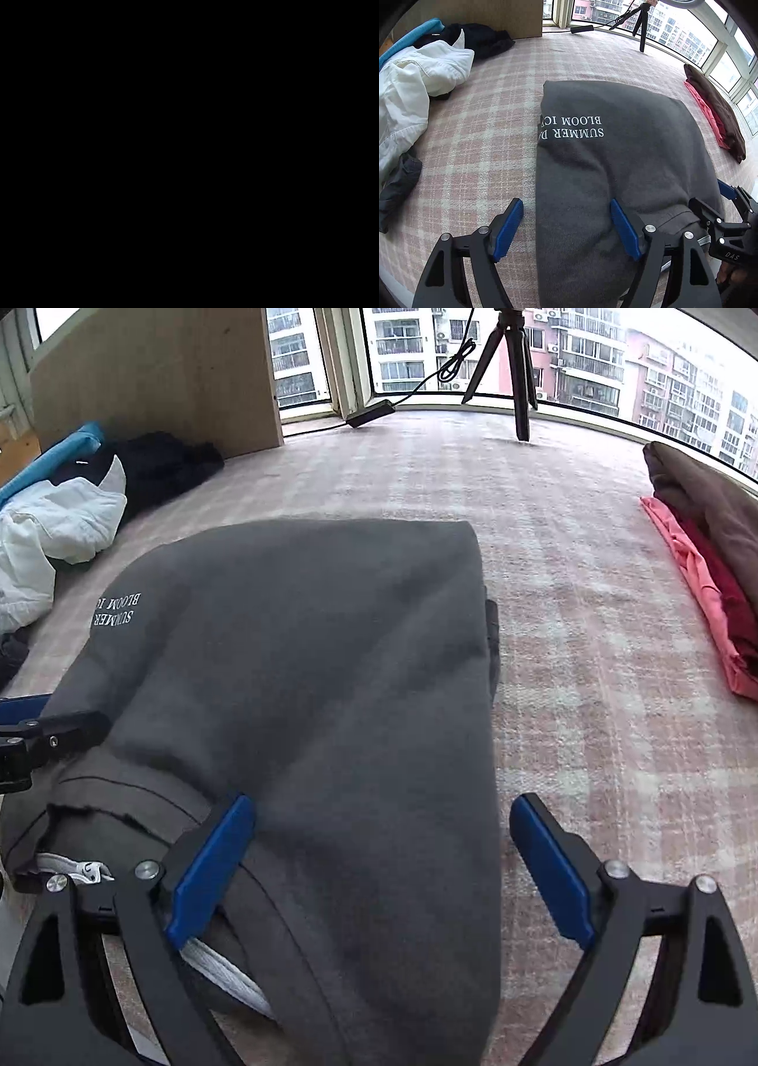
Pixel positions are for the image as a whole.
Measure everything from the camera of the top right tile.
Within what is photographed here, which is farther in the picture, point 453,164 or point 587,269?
point 453,164

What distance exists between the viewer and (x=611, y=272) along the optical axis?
78 mm

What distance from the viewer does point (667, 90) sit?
20.7 centimetres

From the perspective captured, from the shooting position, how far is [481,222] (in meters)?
0.095

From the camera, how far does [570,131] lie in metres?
0.116

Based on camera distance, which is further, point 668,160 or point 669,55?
point 669,55

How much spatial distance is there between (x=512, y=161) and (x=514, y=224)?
5.5 cm

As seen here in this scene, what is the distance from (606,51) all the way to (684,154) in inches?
10.24

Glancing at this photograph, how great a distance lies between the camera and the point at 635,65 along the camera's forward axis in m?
0.230

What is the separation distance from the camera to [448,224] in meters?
0.088

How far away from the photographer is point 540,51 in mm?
214

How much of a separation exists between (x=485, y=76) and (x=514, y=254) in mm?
232

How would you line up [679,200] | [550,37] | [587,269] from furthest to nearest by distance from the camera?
[550,37], [679,200], [587,269]

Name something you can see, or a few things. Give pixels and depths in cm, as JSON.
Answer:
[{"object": "grey sweatshirt", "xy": [615, 154], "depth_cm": 11.5}]

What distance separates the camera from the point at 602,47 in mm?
251

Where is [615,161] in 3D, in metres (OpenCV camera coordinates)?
(0.040, 0.000, 0.113)

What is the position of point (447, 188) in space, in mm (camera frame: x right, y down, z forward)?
(-111, 26, 101)

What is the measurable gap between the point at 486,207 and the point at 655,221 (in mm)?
138
